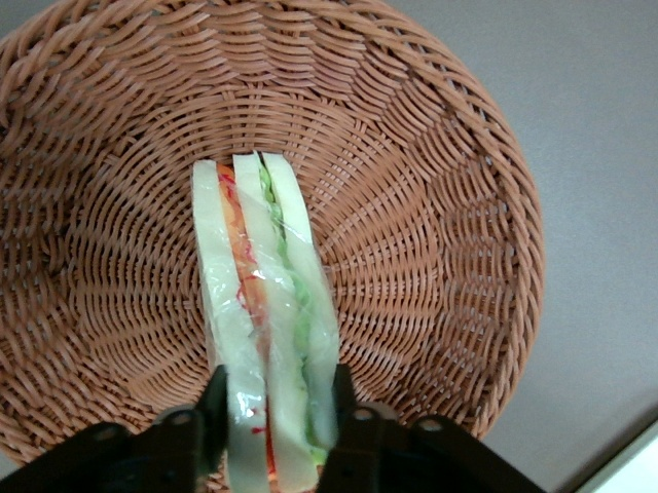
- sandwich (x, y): (265, 319)
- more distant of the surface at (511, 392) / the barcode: no barcode in view
